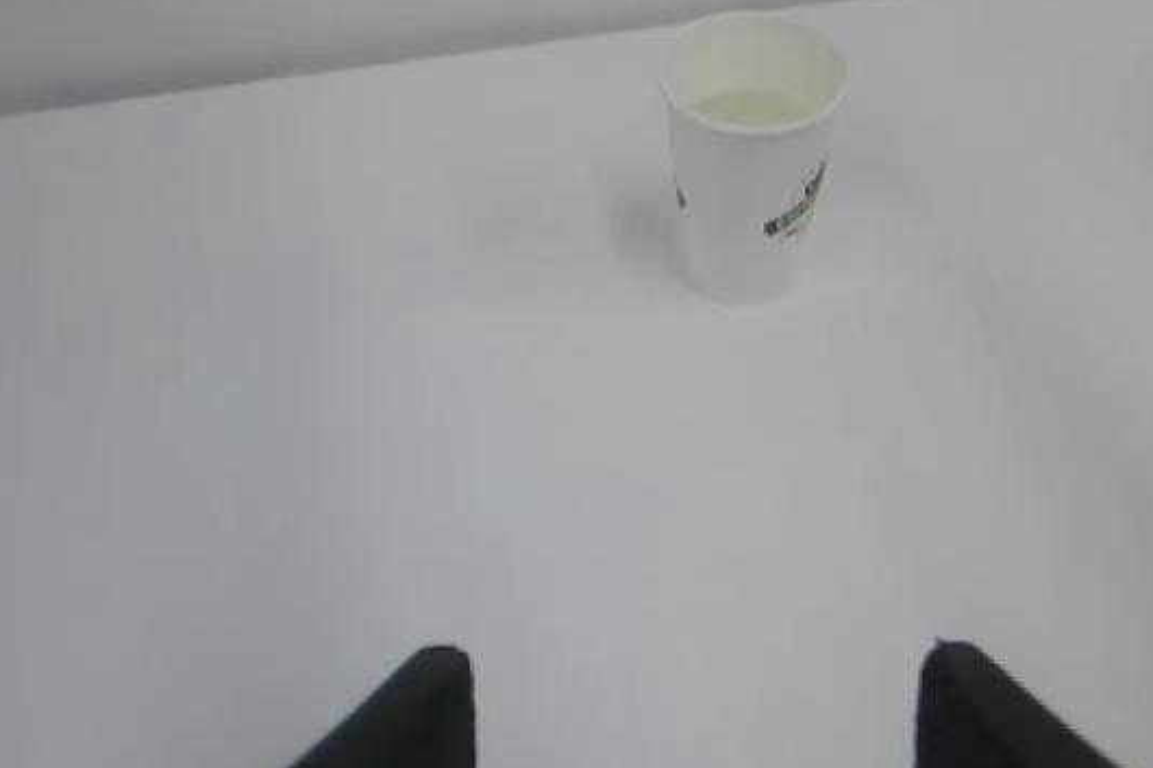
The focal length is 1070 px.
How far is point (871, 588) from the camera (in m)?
0.428
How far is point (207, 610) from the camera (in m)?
0.427
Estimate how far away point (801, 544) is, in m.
0.442
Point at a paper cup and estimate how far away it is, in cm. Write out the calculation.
Location: (751, 81)
Edges: (702, 291), (768, 14)
Size in pixels = √((768 - 702)² + (291 - 14)²) = 285 px
Real size ≈ 12.9 cm
Distance = focal length × real size / size in pixels = 1070 × 12.9 / 285 = 48.4 cm
